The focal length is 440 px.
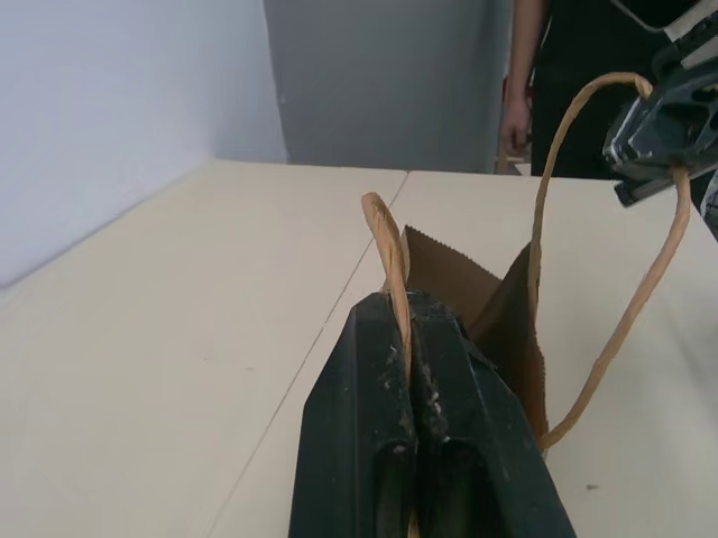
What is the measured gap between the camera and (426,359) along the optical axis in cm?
6.6

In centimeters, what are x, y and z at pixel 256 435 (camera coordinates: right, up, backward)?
(-7.0, -11.3, -30.0)

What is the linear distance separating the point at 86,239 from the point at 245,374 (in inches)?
16.44

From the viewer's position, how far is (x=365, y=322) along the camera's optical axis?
71mm

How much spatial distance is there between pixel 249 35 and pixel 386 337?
3.312 feet

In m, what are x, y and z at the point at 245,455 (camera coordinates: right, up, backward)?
(-0.075, -0.122, -0.289)

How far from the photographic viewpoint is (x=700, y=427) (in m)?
0.271

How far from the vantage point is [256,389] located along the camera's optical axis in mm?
337

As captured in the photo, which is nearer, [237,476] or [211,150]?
[237,476]

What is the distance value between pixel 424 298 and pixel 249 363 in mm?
311

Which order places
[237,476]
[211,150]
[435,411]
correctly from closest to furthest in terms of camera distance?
[435,411] → [237,476] → [211,150]

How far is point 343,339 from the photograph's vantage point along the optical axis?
0.069m

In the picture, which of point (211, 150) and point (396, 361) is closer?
point (396, 361)

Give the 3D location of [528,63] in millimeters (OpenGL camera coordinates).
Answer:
(344, 421, -894)

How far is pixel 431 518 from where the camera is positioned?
61mm

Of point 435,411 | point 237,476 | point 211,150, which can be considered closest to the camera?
point 435,411

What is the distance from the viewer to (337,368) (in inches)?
2.55

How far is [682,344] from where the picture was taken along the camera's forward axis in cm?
32.2

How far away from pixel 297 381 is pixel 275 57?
84.5cm

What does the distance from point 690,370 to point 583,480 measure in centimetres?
12.5

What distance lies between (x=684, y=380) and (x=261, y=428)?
0.291 m

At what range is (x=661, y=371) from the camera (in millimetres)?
305

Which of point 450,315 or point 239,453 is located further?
point 239,453
